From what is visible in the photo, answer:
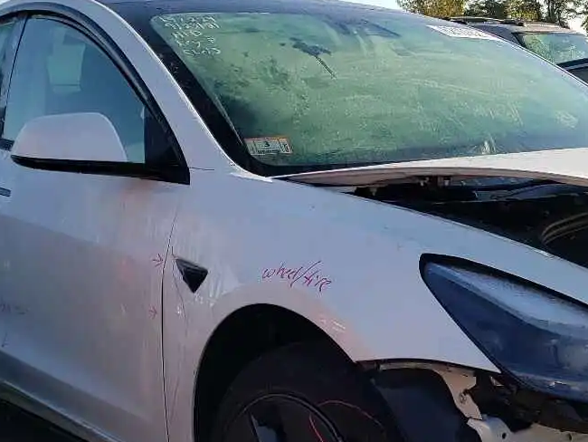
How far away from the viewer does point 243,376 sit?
2.34 metres

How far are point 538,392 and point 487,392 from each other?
12 cm

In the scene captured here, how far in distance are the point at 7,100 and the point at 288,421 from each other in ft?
6.62

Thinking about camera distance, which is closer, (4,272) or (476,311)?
(476,311)

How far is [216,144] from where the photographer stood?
105 inches

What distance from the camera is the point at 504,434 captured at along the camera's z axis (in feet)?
5.90

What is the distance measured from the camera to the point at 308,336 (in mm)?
2282

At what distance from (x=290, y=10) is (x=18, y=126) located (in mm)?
987

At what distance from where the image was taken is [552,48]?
434 inches

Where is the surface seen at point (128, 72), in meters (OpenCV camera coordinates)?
(-0.45, -0.40, 3.00)

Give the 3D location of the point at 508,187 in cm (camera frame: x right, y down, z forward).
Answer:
(53, -8, 255)

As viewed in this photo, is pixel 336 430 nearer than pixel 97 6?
Yes

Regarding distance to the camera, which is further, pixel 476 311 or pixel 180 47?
pixel 180 47

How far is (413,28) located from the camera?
3.62m

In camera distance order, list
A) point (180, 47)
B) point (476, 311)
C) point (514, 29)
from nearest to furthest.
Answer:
point (476, 311), point (180, 47), point (514, 29)

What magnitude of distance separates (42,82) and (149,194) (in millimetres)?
994

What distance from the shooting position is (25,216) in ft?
10.8

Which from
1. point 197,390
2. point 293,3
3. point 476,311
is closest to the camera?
point 476,311

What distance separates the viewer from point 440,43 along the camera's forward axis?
3.52 meters

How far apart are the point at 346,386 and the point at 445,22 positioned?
86.1 inches

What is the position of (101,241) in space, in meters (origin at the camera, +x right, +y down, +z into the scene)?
(-0.51, 0.06, 2.91)

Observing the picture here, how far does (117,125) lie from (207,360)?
0.85 meters

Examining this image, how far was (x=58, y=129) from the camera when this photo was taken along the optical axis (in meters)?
2.81
